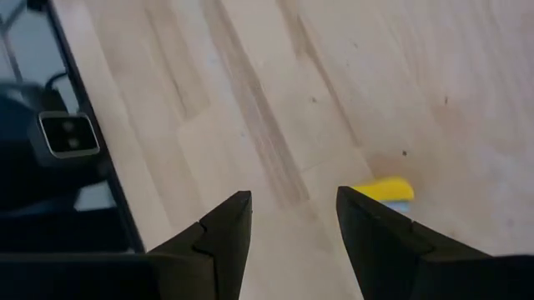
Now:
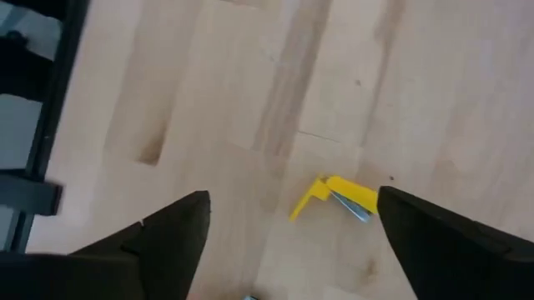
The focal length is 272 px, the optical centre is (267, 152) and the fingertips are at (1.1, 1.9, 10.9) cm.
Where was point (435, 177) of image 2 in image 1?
[442, 123]
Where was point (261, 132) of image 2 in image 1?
[276, 192]
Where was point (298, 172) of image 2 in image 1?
[325, 204]
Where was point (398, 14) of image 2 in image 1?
[300, 22]
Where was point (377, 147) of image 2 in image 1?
[371, 136]
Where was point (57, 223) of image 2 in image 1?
out of view
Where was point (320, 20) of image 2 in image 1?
[252, 79]
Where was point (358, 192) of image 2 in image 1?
[384, 188]
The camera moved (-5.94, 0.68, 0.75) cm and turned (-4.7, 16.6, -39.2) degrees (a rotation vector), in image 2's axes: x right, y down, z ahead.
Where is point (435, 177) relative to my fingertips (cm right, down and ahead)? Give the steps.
In image 1: (442, 123)
Lens distortion: small
Corrected for the turn = (442, 123) rotated by (4.7, -16.6, 39.2) degrees = (339, 186)
Parallax in x = 339 - 435 = -96 px
Pixels from centre = 339 - 267 = 72 px
Depth = (focal length * move right - pixels from centre * move ahead) / parallax = (272 * (-5.94) - 72 * 0.75) / (-96) = (-1615.68 - 54) / (-96) = -1669.68 / (-96) = 17.4 cm
Right of the camera = (x - centre x) * depth / focal length = (435 - 267) * 17.4 / 272 = 10.7 cm
Down from the camera = (y - centre y) * depth / focal length = (177 - 152) * 17.4 / 272 = 1.6 cm
Offset = (right, down, depth) - fingertips = (10.7, 1.6, 17.4) - (1.1, 1.9, 10.9) = (9.6, -0.3, 6.5) cm
Would the fingertips close on that exact spot? no
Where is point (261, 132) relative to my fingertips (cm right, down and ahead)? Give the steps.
In image 1: (276, 192)
Lens distortion: small
Corrected for the turn = (276, 192) rotated by (4.7, -16.6, 39.2) degrees = (181, 142)
Parallax in x = 181 - 261 = -80 px
Pixels from centre = 181 - 267 = -86 px
Depth = (focal length * move right - pixels from centre * move ahead) / parallax = (272 * (-5.94) - (-86) * 0.75) / (-80) = (-1615.68 - (-64.5)) / (-80) = -1551.18 / (-80) = 19.4 cm
Right of the camera = (x - centre x) * depth / focal length = (261 - 267) * 19.4 / 272 = -0.4 cm
Down from the camera = (y - centre y) * depth / focal length = (132 - 152) * 19.4 / 272 = -1.4 cm
Offset = (right, down, depth) - fingertips = (-0.4, -1.4, 19.4) - (1.1, 1.9, 10.9) = (-1.5, -3.3, 8.5) cm
Would the fingertips close on that exact spot? no
